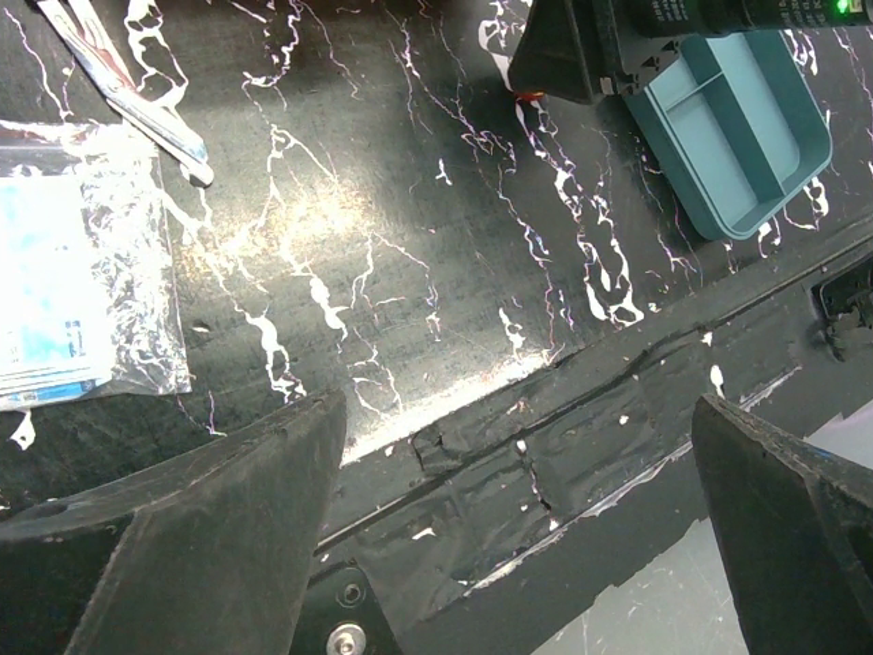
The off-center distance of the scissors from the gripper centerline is 200mm left.
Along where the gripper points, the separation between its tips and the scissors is 194mm.
